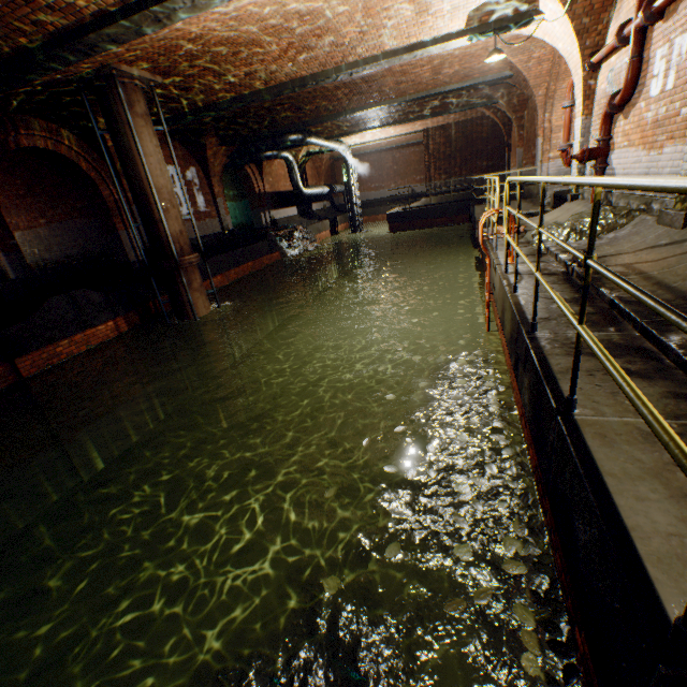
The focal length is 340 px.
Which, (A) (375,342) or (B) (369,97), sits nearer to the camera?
(B) (369,97)

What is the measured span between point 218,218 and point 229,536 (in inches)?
573

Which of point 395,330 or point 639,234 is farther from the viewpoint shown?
point 395,330

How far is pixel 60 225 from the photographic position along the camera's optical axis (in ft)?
45.2

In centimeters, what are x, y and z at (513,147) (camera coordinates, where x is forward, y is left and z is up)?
(1916, -949, 1093)

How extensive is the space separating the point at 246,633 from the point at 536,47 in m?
16.4

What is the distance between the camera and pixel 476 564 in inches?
229

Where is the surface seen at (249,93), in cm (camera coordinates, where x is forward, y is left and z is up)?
(966, 264, 702)

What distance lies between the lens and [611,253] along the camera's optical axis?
15.3 ft

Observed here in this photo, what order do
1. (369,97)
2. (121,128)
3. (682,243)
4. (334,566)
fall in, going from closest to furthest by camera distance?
(682,243)
(334,566)
(121,128)
(369,97)

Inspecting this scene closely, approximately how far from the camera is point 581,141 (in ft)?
26.4

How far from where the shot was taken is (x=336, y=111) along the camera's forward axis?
13.5 m

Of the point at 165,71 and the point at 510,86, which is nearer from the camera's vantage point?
the point at 165,71

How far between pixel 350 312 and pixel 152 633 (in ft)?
55.6

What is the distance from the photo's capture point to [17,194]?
1345 cm

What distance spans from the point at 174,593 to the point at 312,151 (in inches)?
975

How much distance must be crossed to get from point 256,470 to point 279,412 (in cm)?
284

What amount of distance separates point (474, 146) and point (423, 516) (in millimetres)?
21771

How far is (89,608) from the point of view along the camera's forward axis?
21.8 feet

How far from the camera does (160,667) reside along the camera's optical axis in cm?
580

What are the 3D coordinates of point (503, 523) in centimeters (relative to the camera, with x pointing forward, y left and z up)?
(572, -267, -300)

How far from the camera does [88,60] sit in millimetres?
6734

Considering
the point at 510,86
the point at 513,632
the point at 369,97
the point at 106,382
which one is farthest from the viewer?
the point at 510,86
